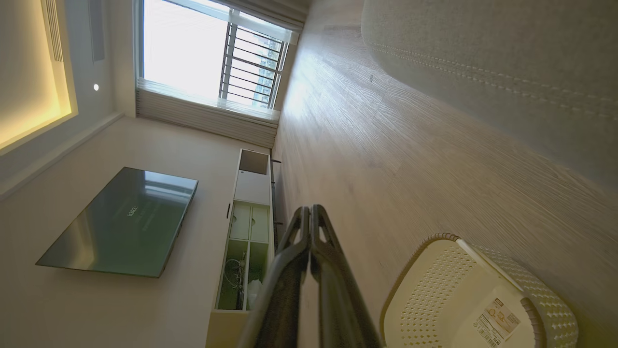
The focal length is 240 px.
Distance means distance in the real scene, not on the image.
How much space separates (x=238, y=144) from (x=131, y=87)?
1471mm

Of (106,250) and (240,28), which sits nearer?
(106,250)

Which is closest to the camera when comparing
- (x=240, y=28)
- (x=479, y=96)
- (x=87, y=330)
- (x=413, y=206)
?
(x=479, y=96)

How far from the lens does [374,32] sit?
1.100 ft

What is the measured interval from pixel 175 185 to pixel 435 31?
2443mm

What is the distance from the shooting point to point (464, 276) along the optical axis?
459 mm

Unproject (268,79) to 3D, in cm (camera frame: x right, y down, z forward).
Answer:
(-56.7, -135.8, 343.8)

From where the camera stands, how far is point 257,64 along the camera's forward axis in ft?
10.90

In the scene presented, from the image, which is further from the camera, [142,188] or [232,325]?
[142,188]

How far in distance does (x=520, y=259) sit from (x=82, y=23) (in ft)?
11.23

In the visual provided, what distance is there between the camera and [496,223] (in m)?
0.46

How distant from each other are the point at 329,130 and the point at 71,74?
8.364 ft

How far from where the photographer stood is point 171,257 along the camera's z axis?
1.72 metres

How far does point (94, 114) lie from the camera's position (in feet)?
8.81

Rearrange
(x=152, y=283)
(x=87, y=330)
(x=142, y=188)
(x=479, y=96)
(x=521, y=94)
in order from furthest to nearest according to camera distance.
(x=142, y=188), (x=152, y=283), (x=87, y=330), (x=479, y=96), (x=521, y=94)

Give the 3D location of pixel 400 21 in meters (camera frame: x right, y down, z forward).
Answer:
(0.104, -0.170, 0.264)

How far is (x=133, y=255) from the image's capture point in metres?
1.56

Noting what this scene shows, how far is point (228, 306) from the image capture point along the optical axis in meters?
1.42

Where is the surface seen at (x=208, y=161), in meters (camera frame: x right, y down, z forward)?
(-1.200, -0.151, 2.896)

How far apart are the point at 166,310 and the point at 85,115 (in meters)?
2.44

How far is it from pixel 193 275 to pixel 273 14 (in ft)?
9.74

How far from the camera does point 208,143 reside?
10.628ft

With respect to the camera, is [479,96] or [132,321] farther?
[132,321]
